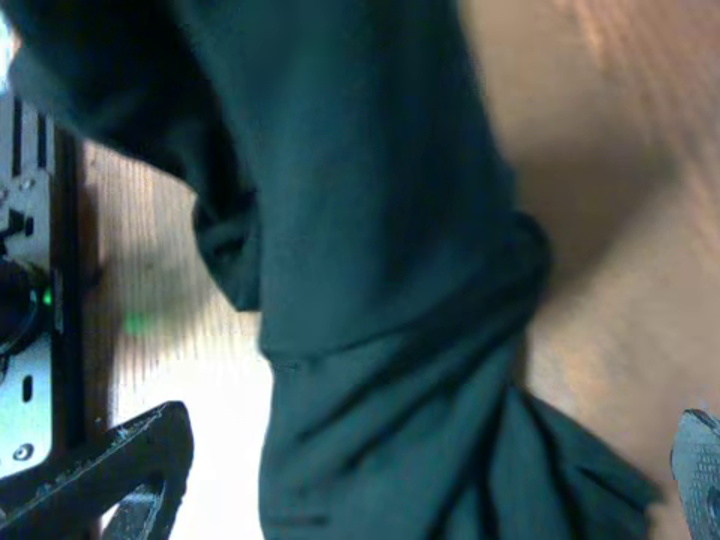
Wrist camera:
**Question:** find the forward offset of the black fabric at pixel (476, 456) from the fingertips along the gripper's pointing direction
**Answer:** 4.1 in in the pointing direction.

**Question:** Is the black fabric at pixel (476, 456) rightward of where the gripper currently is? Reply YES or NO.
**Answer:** YES

